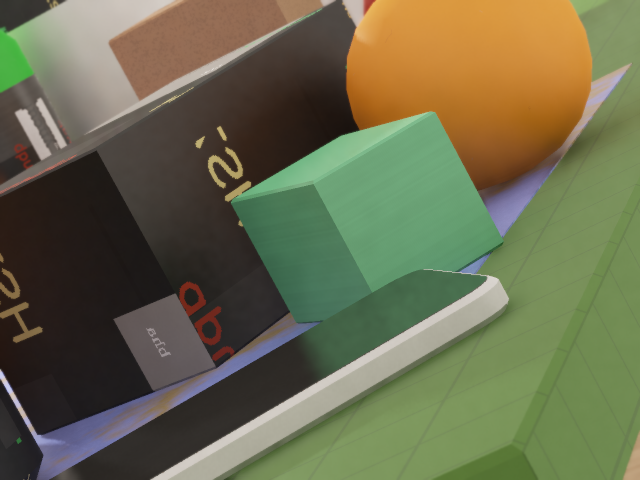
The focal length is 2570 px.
From the block located at x=366, y=216 to the spot at x=265, y=136 it is 11.1 cm.
From the spot at x=83, y=161 to the spot at x=428, y=431 it is 22.6 cm.
From the box located at x=160, y=226 to the spot at x=357, y=6 it is 369.2 cm.
From the spot at x=30, y=262 to the spot at x=213, y=354 it is 6.3 cm.
Measured from the camera, the box located at x=160, y=226 is 70.8 cm away.
